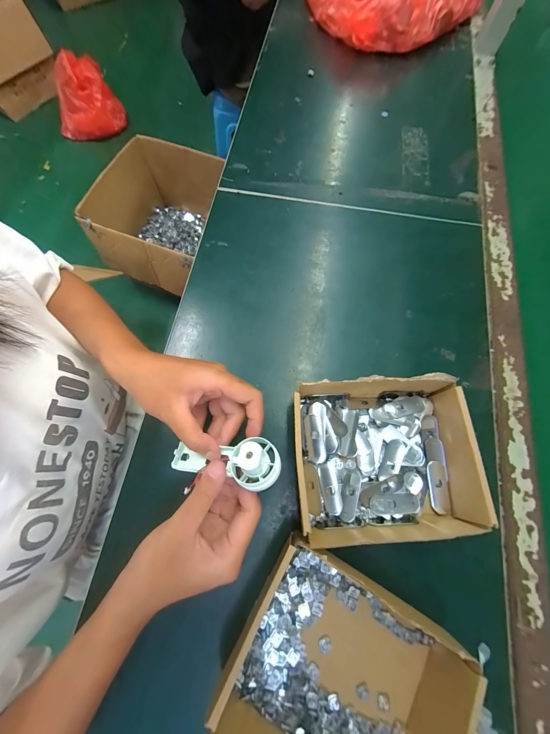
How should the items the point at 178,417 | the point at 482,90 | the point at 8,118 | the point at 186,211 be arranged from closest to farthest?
the point at 178,417 → the point at 482,90 → the point at 186,211 → the point at 8,118

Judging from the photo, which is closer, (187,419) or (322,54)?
(187,419)

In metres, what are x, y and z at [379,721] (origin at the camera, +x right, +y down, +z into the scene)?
(0.089, 0.300, 0.226)

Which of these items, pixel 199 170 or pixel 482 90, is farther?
pixel 199 170

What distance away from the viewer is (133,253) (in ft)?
2.997

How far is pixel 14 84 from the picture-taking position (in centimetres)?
134.6

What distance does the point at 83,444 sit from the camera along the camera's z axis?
0.269 meters

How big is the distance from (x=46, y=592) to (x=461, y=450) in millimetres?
424

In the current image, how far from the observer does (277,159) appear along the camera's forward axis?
17.00 inches

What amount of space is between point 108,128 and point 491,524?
207.9 cm

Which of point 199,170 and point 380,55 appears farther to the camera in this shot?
point 199,170

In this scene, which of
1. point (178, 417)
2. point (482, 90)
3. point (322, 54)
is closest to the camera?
point (178, 417)

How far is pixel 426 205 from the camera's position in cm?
39.7

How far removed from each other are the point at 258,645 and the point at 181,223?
4.468 feet

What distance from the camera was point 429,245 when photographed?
1.227 feet

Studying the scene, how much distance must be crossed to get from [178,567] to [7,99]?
231.0 cm

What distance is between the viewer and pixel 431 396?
0.301 m

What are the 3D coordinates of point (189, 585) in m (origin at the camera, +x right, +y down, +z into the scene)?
(-0.063, 0.160, 0.195)

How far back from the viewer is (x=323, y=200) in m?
0.406

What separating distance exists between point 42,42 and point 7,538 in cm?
227.9

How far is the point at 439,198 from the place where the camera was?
398mm

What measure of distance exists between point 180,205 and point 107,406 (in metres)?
1.219

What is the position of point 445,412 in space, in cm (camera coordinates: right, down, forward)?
(18.1, 4.8, 28.2)
